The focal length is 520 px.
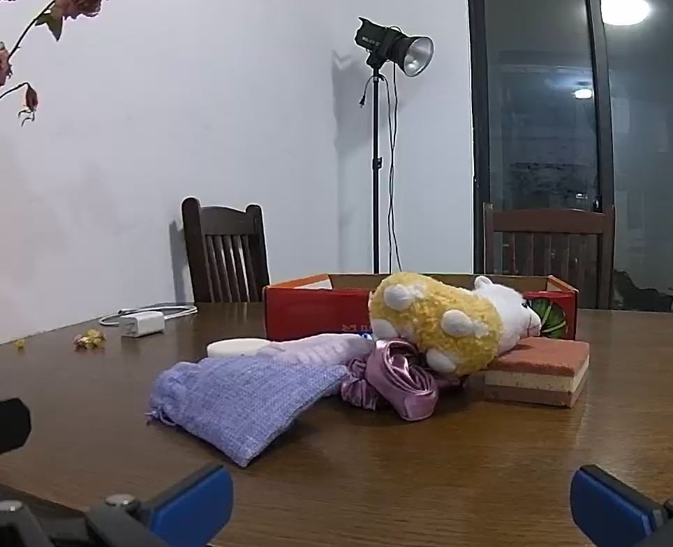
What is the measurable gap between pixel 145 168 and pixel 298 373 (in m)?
0.916

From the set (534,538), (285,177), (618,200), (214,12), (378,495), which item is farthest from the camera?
(618,200)

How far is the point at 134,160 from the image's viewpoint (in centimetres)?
105.1

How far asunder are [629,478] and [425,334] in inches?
6.93

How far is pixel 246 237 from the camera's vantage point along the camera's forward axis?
57.56 inches

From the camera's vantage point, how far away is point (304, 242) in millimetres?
1977

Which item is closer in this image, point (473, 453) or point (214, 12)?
point (473, 453)

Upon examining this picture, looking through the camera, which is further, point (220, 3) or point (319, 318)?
point (220, 3)

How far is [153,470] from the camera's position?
0.272m

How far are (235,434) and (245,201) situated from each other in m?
1.306

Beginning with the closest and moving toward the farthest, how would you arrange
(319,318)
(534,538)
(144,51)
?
1. (534,538)
2. (319,318)
3. (144,51)

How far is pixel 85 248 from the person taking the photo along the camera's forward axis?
91.9 centimetres

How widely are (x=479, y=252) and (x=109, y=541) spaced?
2199mm

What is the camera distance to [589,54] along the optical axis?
6.741ft

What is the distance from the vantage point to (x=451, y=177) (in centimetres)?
217.6

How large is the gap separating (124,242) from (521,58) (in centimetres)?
194.2

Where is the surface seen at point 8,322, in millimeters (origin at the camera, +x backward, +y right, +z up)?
(-736, -549, -59)

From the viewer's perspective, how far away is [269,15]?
1615 millimetres

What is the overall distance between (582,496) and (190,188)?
1259mm

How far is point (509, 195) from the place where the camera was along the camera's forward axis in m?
2.232

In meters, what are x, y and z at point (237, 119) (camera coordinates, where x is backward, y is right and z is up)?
(-1.469, -0.296, 0.457)

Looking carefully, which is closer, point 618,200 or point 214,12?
point 214,12

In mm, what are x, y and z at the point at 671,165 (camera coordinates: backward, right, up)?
(-1968, 1489, 549)
